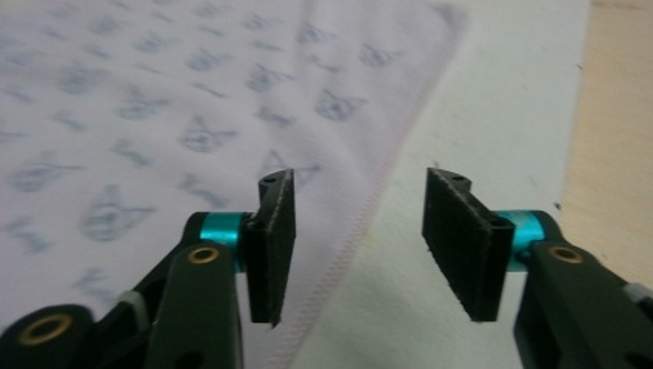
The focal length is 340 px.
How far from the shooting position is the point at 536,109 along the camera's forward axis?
0.635 ft

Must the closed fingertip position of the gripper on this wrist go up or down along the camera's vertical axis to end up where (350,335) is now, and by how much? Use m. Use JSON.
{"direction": "down", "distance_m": 0.048}

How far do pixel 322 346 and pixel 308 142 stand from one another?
0.336ft

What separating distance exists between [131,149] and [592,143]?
256mm

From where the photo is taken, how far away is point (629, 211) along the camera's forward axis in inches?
6.23

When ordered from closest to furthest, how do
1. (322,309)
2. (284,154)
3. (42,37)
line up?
(322,309), (284,154), (42,37)

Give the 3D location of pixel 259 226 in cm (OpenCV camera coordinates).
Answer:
(-1.5, 1.0, 7.5)

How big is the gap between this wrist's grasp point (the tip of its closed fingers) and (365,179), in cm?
5.4

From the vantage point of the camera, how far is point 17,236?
149 millimetres

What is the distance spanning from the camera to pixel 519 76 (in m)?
0.214

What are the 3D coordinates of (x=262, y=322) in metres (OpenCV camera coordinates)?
(-0.014, 0.032, 0.076)

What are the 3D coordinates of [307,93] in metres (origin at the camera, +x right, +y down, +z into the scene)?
(-0.012, -0.057, 0.208)

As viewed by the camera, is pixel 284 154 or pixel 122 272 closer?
pixel 122 272

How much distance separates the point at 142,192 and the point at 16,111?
0.121m

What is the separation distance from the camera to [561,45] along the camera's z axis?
0.236 m

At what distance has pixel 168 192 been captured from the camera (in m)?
0.162

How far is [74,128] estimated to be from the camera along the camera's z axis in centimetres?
19.5

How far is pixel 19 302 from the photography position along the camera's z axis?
0.428ft

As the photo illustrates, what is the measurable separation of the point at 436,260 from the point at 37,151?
21.4 cm

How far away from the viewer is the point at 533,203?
153 millimetres

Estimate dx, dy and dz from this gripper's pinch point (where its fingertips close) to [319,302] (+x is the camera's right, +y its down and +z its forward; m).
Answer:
(-0.011, 0.039, 0.015)

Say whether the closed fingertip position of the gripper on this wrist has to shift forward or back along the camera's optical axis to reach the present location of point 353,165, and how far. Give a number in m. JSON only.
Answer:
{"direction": "forward", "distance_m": 0.058}

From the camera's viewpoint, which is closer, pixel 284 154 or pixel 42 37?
pixel 284 154

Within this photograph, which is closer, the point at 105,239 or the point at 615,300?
the point at 615,300

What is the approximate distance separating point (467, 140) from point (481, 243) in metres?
0.121

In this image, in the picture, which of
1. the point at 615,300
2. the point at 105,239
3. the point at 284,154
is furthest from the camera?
the point at 284,154

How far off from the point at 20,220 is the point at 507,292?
0.208 meters
